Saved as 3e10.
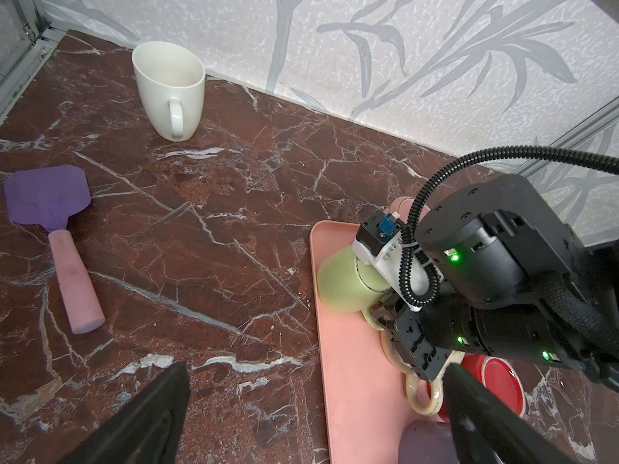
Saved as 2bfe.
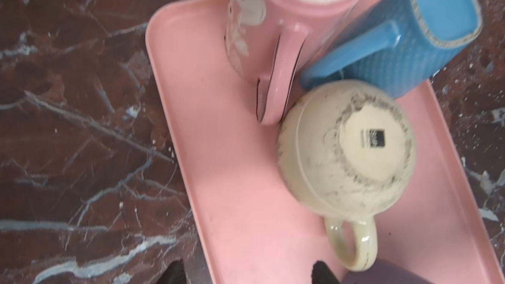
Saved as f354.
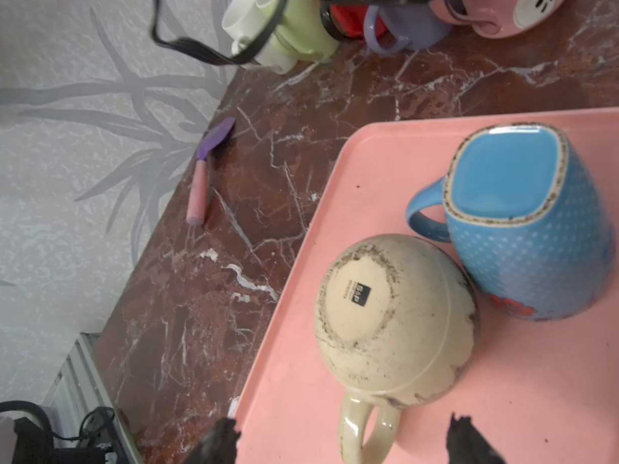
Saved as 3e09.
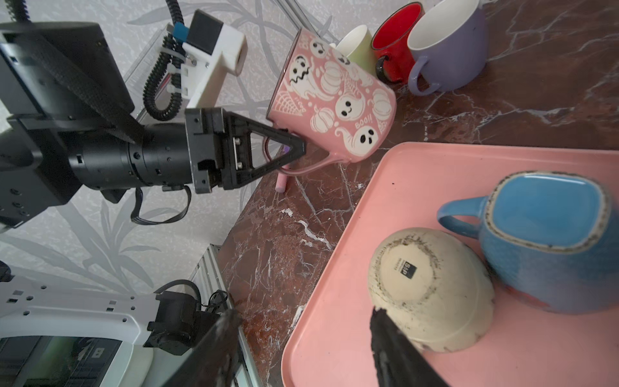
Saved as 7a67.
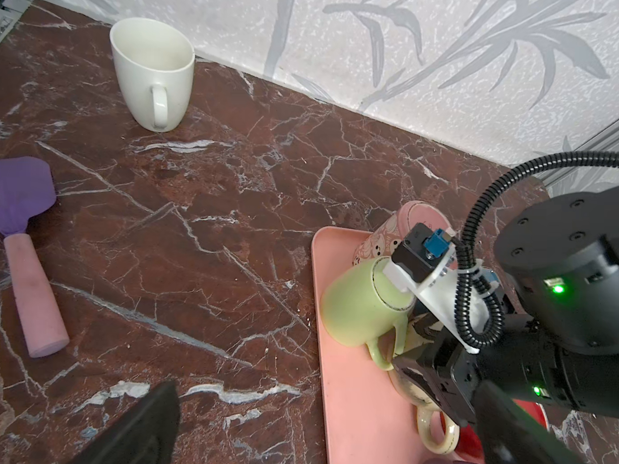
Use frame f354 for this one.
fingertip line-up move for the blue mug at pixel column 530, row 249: right 87 mm, up 17 mm
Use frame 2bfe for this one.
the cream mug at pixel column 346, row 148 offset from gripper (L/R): right 61 mm
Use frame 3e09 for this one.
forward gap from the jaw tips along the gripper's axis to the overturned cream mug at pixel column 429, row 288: 58 mm
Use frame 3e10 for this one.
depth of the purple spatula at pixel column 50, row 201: 284 mm
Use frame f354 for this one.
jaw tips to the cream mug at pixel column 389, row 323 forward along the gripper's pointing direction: 78 mm
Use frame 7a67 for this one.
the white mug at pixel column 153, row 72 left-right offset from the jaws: left 184 mm
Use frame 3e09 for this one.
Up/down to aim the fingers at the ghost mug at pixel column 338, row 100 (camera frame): up
